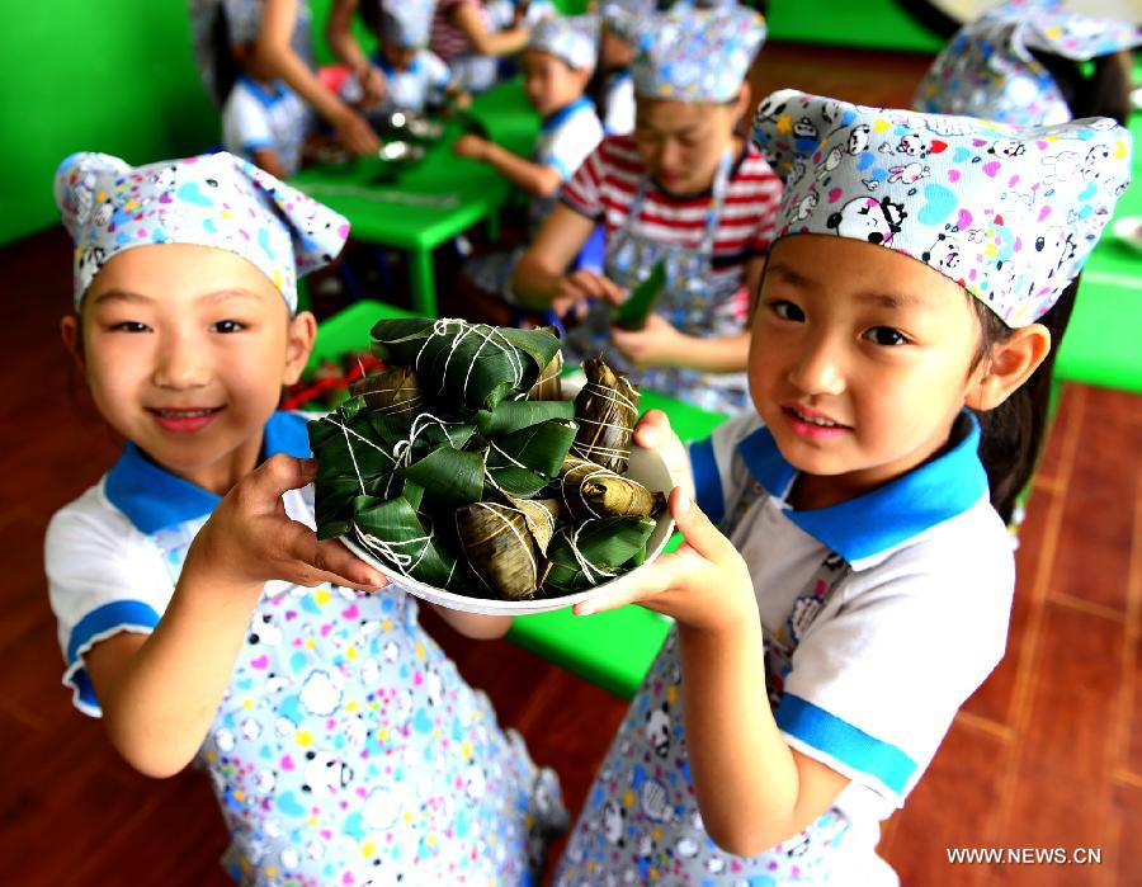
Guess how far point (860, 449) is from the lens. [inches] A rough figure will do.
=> approximately 28 in
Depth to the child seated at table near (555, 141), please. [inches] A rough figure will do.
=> approximately 82 in
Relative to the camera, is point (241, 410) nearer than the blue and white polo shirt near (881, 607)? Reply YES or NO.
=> NO
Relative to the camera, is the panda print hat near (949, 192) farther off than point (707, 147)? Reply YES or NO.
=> NO
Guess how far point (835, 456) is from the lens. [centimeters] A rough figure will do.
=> approximately 72 cm
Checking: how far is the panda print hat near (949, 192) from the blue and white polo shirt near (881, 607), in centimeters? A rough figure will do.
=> approximately 28 cm
